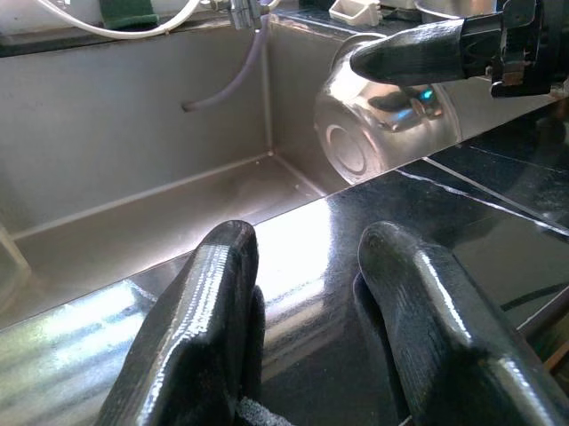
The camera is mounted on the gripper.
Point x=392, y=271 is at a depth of 8 centimeters.
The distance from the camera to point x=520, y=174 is 15 centimeters.
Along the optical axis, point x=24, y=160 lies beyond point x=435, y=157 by 28 centimeters.
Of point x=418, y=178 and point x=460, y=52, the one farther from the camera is point x=460, y=52.
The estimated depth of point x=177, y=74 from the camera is 49 centimeters.
